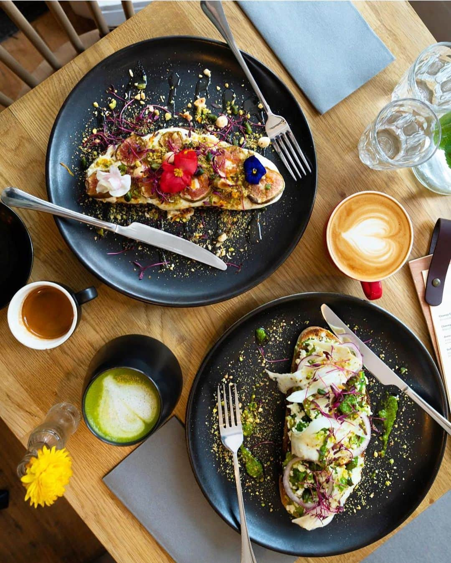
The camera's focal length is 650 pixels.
true distance the menu card near (437, 317) to the black matcha cup near (143, 364): 30.9cm
the cappuccino cup near (369, 239) camera distance: 64.9cm
distance between the cappuccino cup near (369, 239) and the black ceramic plate near (271, 221): 10.0cm
dist the avocado toast near (322, 426) to point (162, 215): 26.3cm
the black matcha cup near (143, 364) z-depth: 59.0cm
